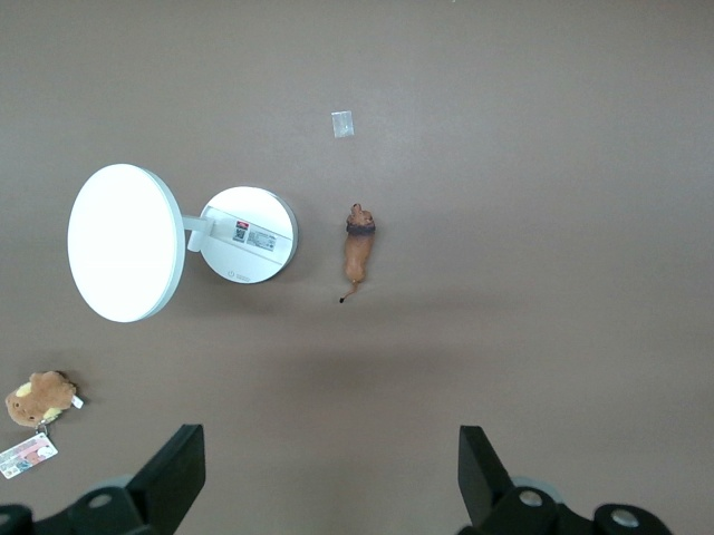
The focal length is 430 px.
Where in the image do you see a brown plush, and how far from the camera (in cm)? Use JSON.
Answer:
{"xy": [39, 399], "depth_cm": 56.2}

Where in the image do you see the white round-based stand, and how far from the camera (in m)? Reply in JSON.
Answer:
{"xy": [251, 233], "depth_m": 0.528}

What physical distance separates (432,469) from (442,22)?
22.73 inches

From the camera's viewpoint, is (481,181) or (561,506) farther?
(481,181)

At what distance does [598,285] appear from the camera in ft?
1.814

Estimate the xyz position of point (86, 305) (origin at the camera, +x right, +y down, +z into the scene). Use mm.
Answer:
(-367, 45, 574)

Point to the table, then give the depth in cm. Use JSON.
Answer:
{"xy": [331, 468], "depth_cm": 60.0}

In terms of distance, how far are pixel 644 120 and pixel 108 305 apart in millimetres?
608

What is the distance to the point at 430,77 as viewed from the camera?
20.48 inches

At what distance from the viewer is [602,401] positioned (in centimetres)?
57.5

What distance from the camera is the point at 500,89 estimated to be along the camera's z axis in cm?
52.0

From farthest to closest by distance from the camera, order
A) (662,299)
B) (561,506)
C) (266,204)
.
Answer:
(662,299) → (266,204) → (561,506)

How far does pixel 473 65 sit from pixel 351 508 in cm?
61.0

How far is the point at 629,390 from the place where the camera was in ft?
1.878

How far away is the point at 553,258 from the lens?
549mm

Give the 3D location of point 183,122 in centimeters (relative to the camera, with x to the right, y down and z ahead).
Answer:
(-22.0, -18.7, 53.5)

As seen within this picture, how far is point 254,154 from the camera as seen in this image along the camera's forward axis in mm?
539

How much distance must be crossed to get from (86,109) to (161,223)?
0.352 meters

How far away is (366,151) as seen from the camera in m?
0.536
